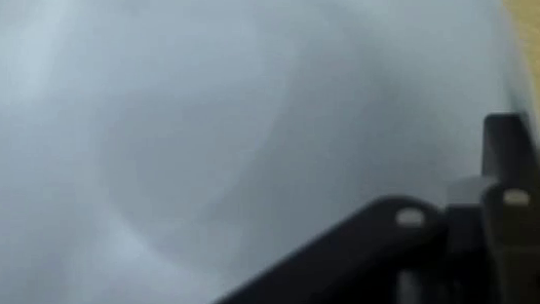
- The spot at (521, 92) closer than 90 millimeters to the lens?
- no
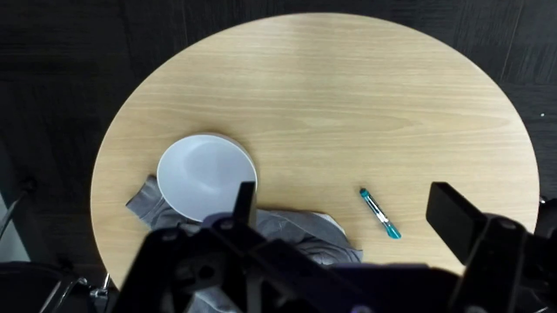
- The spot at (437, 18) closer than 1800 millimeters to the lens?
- yes
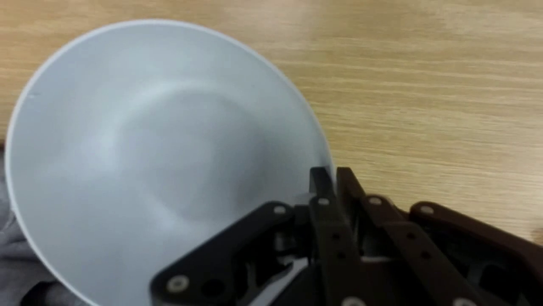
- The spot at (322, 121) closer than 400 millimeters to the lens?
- yes
